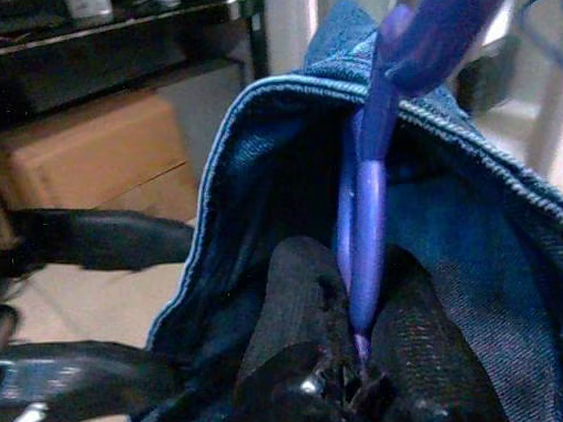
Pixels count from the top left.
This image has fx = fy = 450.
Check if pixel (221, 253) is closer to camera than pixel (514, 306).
nope
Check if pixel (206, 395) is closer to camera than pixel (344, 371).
nope
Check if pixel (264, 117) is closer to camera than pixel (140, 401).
yep
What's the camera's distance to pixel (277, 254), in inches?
3.6
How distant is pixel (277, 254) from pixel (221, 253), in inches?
1.4
